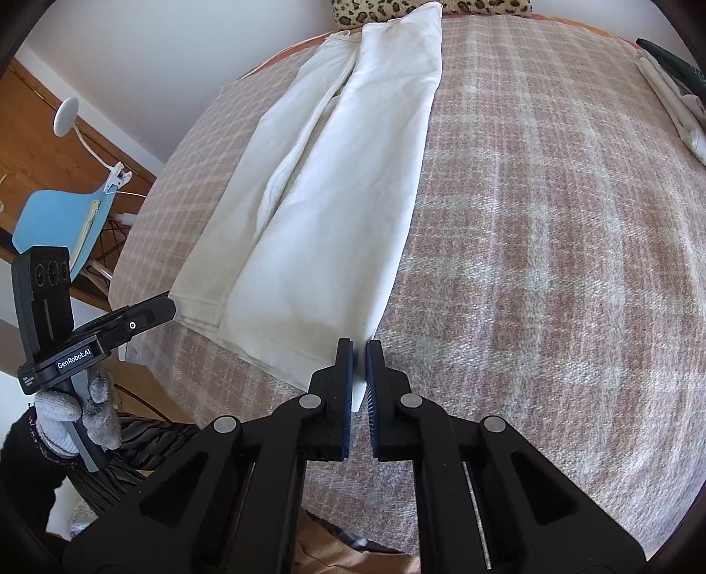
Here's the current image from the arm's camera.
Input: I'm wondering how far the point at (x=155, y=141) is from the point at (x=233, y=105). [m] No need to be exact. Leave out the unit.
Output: 1.27
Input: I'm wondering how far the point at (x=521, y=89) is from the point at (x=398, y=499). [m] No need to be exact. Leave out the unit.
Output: 0.30
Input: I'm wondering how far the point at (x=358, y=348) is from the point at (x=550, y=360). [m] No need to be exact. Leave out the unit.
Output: 0.09
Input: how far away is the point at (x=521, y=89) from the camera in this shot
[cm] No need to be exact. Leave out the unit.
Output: 15
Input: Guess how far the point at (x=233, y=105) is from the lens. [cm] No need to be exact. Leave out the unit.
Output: 40
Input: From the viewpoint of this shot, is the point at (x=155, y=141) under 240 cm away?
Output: Yes
